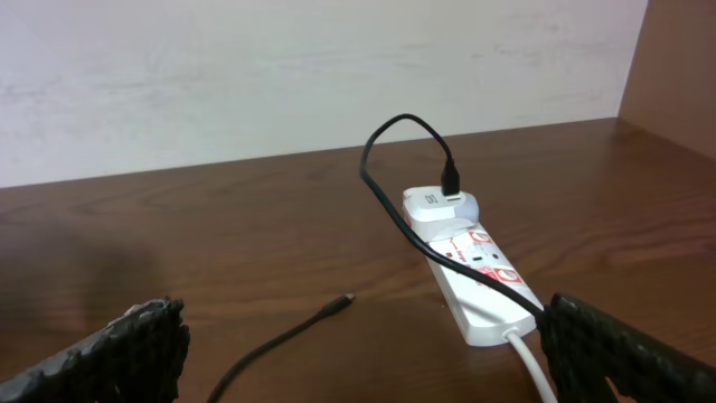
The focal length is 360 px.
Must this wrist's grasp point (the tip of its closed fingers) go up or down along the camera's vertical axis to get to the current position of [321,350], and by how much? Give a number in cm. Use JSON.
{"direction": "down", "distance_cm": 8.1}

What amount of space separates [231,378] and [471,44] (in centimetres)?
53.6

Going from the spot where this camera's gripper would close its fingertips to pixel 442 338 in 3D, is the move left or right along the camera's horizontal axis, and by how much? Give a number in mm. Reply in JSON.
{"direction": "right", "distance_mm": 67}

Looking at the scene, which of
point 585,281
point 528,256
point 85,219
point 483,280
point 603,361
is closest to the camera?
point 603,361

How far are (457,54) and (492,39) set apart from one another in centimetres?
5.7

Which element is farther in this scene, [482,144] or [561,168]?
[482,144]

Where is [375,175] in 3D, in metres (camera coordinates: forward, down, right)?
(0.519, -0.035, 0.029)

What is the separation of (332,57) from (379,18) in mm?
86

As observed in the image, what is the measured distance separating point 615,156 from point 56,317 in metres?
0.685

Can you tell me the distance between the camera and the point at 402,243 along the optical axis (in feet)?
1.249

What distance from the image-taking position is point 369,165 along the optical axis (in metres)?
0.545

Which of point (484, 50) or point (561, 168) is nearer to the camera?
point (561, 168)

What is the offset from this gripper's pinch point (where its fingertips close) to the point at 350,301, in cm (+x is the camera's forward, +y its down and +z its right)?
(22.2, 5.4, -0.3)

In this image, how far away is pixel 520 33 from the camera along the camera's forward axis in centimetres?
54.8

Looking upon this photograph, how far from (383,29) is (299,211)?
0.290 m

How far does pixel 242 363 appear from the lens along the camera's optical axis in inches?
10.86

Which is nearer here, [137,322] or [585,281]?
[137,322]

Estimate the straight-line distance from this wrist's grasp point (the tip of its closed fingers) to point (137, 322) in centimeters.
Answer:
5.1

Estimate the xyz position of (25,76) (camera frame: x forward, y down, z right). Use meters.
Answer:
(0.502, -0.172, -0.459)

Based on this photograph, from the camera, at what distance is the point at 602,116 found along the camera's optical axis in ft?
2.080

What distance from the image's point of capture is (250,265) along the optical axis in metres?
0.373

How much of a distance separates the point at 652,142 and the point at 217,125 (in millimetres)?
651

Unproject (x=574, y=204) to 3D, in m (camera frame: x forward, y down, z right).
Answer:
(0.411, 0.005, 0.251)

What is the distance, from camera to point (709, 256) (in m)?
0.323

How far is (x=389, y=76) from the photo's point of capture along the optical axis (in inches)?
21.90

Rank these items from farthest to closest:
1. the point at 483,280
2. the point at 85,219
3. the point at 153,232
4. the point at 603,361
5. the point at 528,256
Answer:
1. the point at 85,219
2. the point at 153,232
3. the point at 528,256
4. the point at 483,280
5. the point at 603,361

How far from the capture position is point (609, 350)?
0.236ft
